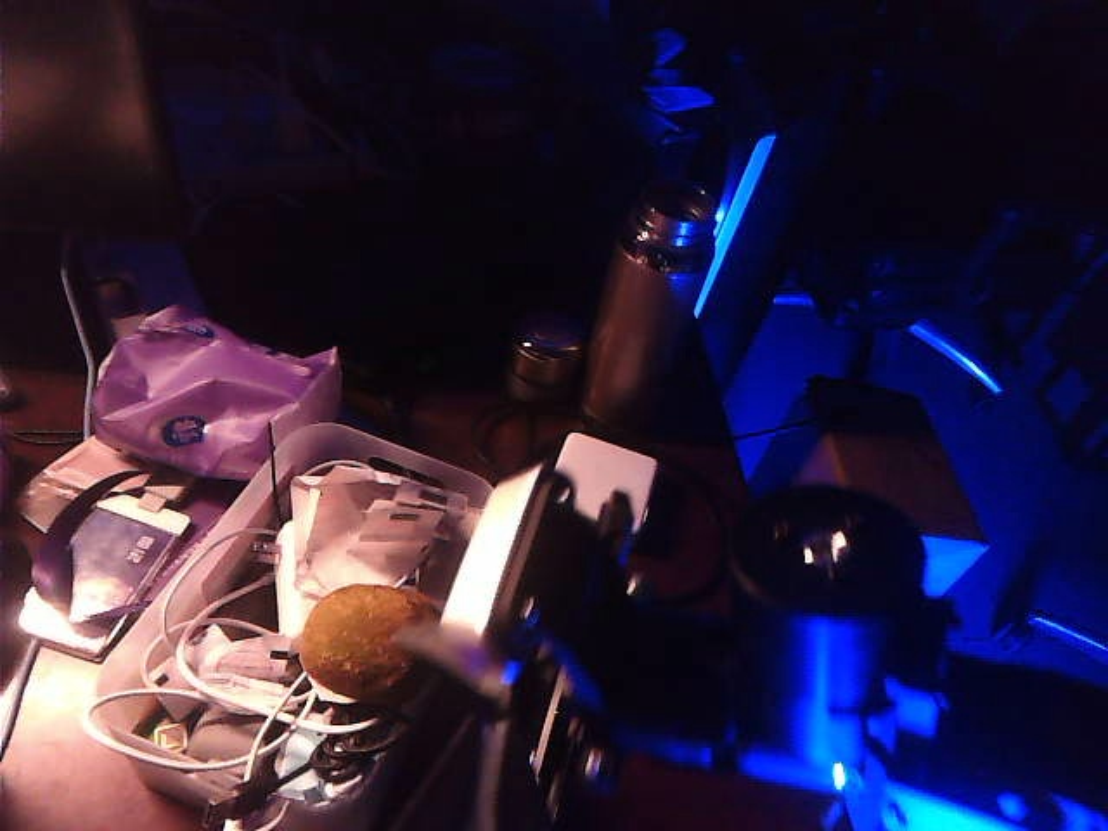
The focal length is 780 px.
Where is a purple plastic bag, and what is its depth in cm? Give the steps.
Pixel: (191, 397)
Endpoints: (101, 367), (308, 423)
Size in pixels = sqrt((308 - 101)^2 + (423 - 367)^2) = 214 px
Actual size: about 14.0 cm
Depth = focal length * actual size / size in pixels = 780 * 14.0 / 214 = 51.0 cm
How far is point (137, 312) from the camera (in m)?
0.595
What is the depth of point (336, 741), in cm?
39.7
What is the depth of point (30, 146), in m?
0.489
